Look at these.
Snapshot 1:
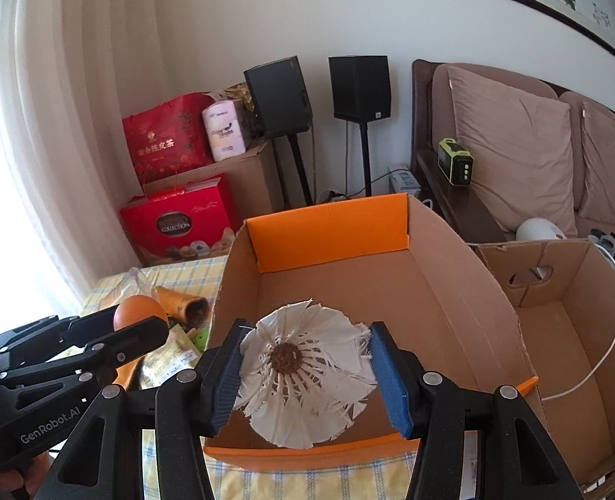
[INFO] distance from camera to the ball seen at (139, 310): 13.7 cm.
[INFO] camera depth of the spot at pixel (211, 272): 43.4 cm.
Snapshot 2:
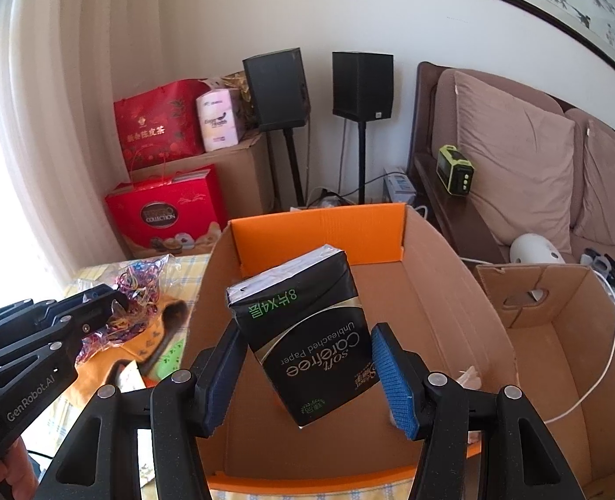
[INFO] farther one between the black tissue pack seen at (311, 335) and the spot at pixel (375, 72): The spot at pixel (375, 72).
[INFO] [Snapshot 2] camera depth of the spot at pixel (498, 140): 59.7 cm.
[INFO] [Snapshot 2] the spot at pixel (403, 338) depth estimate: 28.0 cm.
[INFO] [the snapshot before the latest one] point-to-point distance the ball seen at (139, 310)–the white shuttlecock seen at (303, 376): 10.7 cm.
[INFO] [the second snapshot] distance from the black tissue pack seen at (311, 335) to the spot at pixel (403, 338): 21.7 cm.
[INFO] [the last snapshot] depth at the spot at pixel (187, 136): 59.0 cm.
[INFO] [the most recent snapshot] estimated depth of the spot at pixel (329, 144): 93.9 cm.
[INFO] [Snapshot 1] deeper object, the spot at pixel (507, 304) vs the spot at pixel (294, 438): The spot at pixel (507, 304).
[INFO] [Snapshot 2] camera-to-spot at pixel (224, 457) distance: 18.3 cm.
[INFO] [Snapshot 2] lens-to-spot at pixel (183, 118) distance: 56.0 cm.
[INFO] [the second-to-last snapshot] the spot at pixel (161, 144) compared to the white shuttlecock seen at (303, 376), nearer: The white shuttlecock seen at (303, 376).
